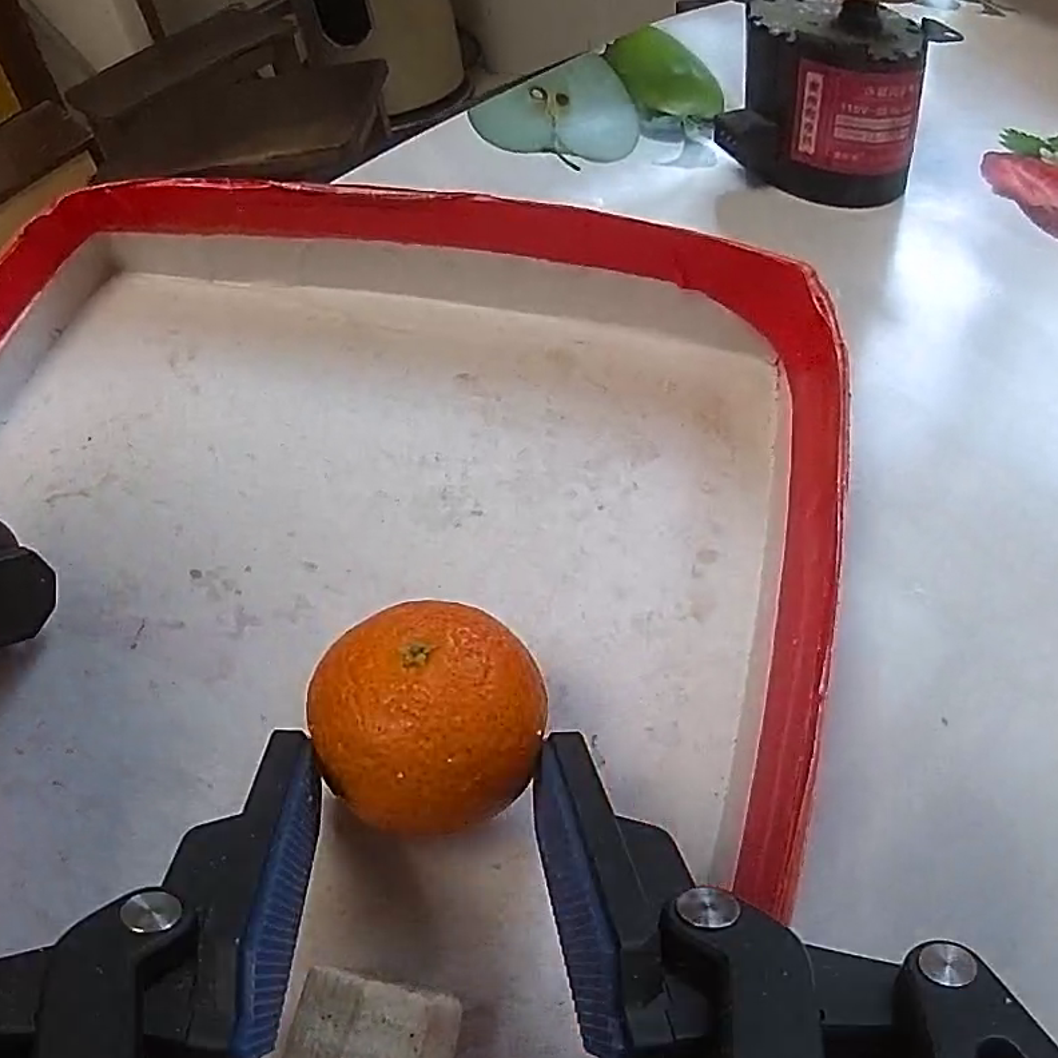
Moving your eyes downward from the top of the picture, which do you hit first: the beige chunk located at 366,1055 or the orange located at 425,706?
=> the orange
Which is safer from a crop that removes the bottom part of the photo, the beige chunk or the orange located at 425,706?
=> the orange
